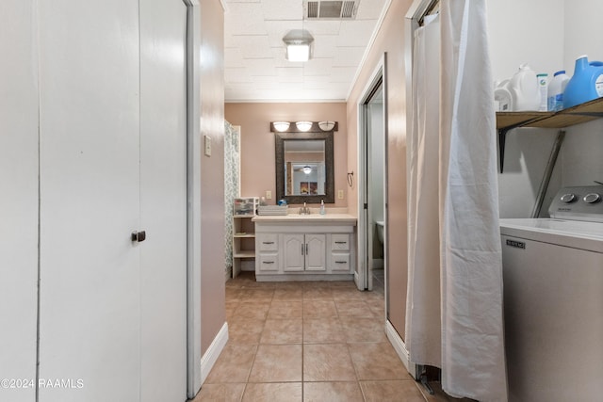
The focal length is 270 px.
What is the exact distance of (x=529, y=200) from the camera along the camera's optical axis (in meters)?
1.43

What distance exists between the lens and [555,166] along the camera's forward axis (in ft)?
4.70

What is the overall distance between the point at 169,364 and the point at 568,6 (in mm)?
2678

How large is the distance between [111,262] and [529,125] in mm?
1924

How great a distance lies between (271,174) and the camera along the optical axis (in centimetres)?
375

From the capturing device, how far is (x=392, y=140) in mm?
1853

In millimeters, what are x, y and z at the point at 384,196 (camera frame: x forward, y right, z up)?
(2027, 633, 36)

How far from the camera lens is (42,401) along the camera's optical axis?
59 centimetres

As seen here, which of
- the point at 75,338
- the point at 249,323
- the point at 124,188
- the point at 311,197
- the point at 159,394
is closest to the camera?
the point at 75,338

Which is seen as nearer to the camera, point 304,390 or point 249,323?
point 304,390

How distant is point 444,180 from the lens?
3.53ft

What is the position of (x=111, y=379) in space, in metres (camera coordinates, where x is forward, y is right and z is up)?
(0.81, -0.58, -0.54)

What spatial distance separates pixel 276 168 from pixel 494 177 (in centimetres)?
295

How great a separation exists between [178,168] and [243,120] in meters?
2.64

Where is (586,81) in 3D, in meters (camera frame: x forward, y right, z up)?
(1.17, 1.25, 0.53)

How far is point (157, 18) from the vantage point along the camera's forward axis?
43.0 inches

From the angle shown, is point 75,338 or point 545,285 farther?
point 545,285

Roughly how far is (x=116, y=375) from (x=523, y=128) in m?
2.09

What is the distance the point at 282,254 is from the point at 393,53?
7.61 ft

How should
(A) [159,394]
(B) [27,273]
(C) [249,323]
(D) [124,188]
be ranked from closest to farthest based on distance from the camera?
(B) [27,273], (D) [124,188], (A) [159,394], (C) [249,323]

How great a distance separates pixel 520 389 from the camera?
104cm

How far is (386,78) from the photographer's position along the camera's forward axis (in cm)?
197

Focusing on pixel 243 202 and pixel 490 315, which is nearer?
pixel 490 315
